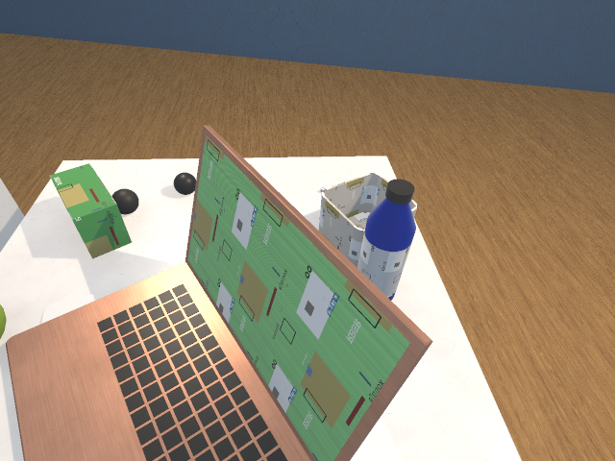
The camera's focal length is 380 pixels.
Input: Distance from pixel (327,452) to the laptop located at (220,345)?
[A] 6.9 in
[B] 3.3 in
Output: [A] 6.9 in
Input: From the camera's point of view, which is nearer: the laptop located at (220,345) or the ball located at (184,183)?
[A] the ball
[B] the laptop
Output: [B] the laptop
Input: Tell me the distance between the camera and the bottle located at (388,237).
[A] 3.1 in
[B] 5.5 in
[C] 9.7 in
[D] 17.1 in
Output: [D] 17.1 in
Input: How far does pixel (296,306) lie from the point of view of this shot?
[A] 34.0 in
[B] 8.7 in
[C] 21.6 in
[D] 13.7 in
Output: [D] 13.7 in
